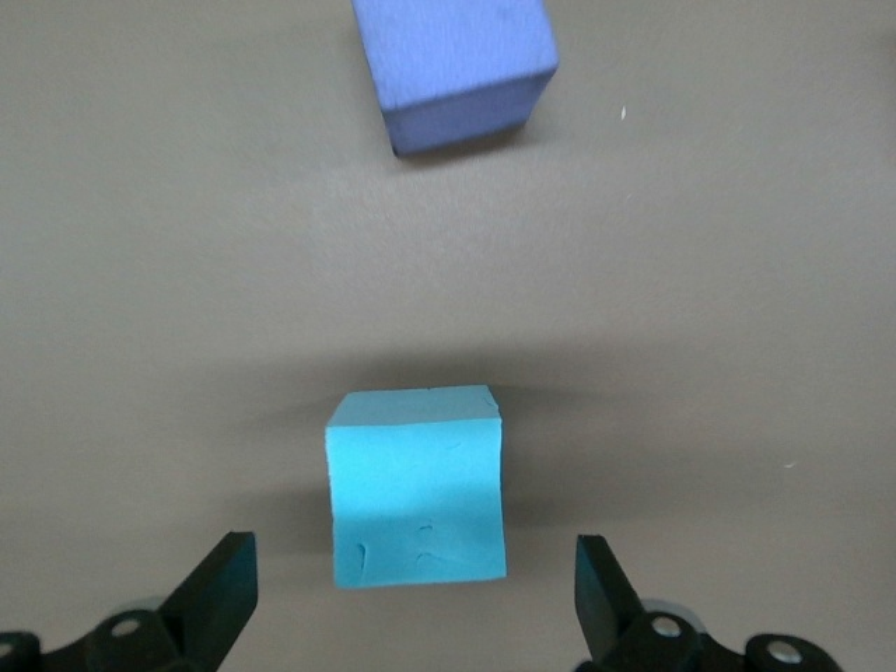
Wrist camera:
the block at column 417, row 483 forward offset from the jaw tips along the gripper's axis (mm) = 23
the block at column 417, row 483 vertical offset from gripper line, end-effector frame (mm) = up: 12
